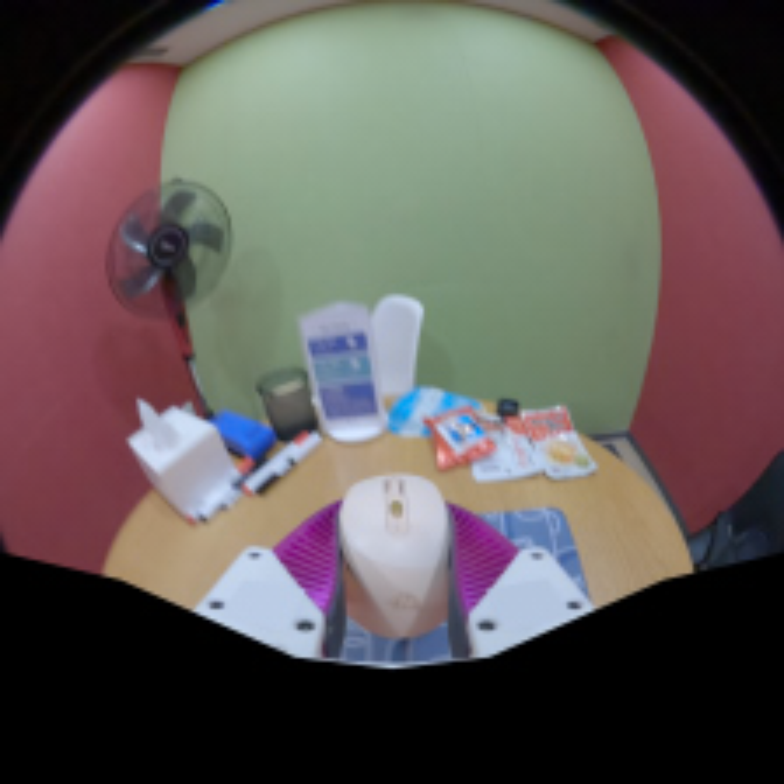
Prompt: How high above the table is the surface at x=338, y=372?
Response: Around 4.3 in.

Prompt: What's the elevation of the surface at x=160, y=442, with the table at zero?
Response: Around 4.2 in.

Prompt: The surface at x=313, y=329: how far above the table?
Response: Around 7.0 in.

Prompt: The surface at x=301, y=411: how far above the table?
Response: Around 1.8 in.

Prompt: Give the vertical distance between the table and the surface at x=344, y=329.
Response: Around 6.8 in.

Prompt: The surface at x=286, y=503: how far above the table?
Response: Around 0.0 in.

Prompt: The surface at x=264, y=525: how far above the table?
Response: Around 0.0 in.

